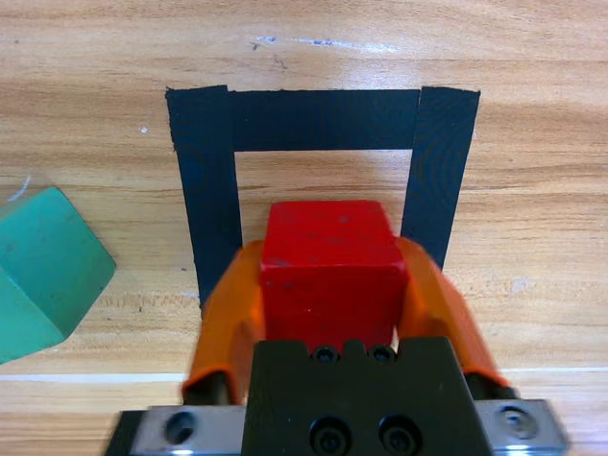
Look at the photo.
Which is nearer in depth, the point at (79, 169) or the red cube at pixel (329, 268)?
The red cube at pixel (329, 268).
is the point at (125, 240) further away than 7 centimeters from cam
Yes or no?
Yes.
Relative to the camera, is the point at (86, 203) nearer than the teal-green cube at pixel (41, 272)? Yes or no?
No.
